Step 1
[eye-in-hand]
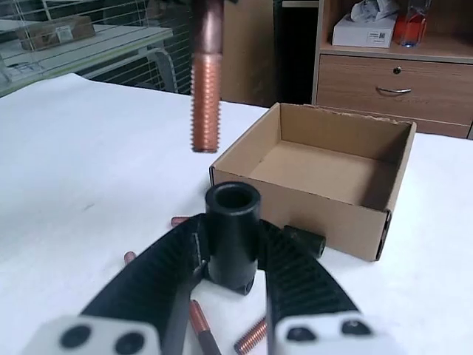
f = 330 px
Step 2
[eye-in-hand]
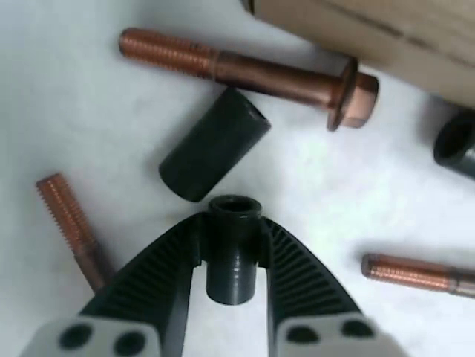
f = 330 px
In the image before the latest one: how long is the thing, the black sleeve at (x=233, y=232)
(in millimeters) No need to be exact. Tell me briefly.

My estimate is 45 millimeters.

